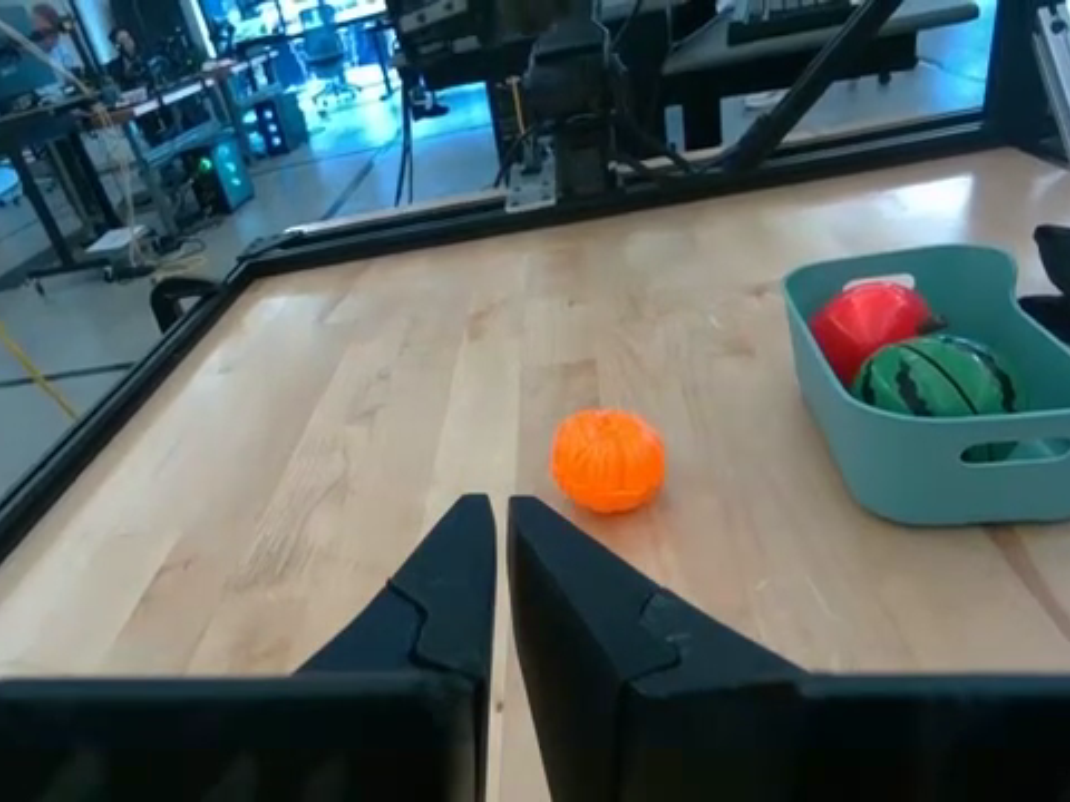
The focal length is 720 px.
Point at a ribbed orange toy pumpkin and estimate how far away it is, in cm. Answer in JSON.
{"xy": [607, 453], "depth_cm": 32.4}
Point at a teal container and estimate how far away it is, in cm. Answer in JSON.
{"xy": [910, 477], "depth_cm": 26.8}
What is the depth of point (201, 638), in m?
0.335
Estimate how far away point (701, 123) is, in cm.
102.8
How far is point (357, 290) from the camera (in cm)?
68.9
